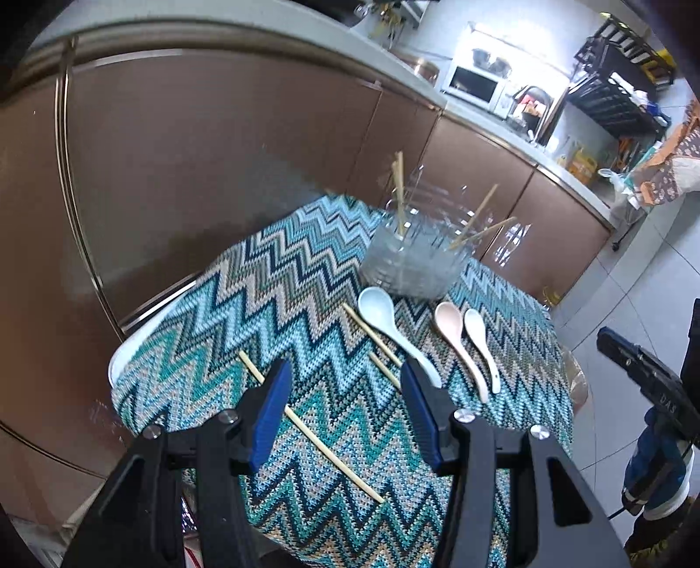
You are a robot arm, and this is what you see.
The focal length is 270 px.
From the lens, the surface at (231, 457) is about 61 millimetres away.
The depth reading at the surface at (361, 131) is 502 millimetres.
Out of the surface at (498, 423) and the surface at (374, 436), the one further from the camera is the surface at (498, 423).
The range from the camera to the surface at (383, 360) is 295 millimetres.
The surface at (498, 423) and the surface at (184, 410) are 345 millimetres apart.
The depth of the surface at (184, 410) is 188 millimetres.
